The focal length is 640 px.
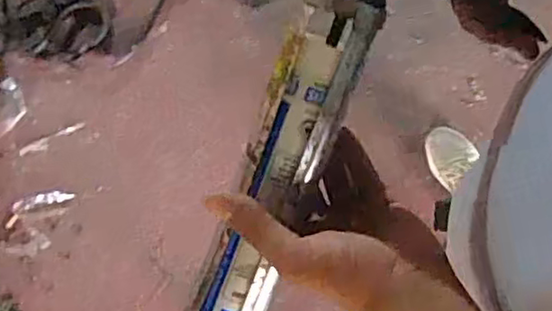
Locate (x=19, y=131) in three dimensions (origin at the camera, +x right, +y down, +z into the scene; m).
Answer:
(-0.613, -0.060, 1.592)

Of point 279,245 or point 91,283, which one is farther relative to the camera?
point 91,283

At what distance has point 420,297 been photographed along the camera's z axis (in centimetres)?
36.5

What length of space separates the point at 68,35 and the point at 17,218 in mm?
460

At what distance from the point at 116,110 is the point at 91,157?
0.413 feet

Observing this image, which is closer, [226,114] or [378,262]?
[378,262]

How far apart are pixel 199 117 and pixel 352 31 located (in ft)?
3.849

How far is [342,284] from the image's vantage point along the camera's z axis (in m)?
0.370

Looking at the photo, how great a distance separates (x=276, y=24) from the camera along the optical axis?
5.137 ft

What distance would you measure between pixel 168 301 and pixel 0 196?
47.8 centimetres

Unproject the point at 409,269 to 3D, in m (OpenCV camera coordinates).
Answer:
(0.078, 0.066, 0.369)

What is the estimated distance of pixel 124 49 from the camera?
5.252 feet

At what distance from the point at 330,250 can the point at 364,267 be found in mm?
22

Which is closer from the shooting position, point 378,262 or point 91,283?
point 378,262

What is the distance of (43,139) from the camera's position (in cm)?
158.4

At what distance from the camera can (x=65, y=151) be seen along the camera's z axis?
1574 mm

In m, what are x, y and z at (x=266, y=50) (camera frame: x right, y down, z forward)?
(-0.019, -0.255, 1.548)

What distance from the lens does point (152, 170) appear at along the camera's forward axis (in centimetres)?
152.3

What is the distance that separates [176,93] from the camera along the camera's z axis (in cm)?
153.3

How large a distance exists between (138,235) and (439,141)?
28.69 inches

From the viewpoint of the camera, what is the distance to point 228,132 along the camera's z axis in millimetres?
1496
